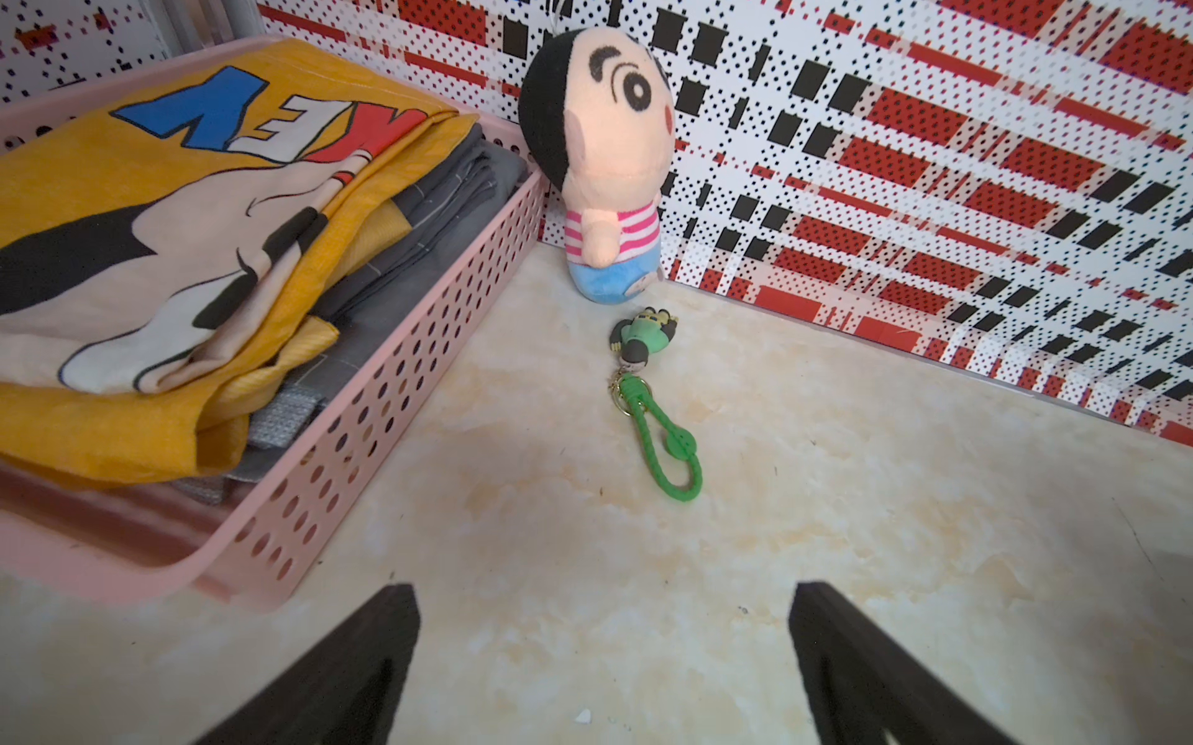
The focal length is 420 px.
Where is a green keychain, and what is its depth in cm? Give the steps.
Pixel: (644, 334)
Edges: (637, 315), (666, 493)
Size in pixels = √((666 - 637)² + (493 - 315)²) = 180 px
True size ≈ 13.0 cm
Distance from the camera = focal length · true size / size in pixels = 420 · 13.0 / 180 = 30.3 cm
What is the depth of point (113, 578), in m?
0.118
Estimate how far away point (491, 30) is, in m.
0.321
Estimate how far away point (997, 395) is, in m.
0.420
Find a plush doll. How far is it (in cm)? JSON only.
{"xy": [594, 104], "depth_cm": 24.3}
